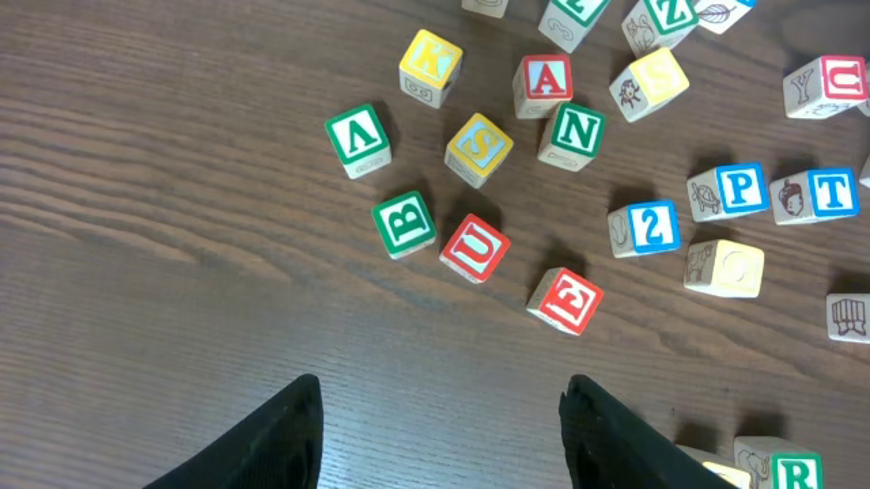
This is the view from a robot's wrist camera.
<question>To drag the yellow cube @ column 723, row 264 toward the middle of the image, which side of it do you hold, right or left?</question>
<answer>Left</answer>
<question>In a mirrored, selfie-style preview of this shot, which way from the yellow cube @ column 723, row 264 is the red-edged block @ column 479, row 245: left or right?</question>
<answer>Right</answer>
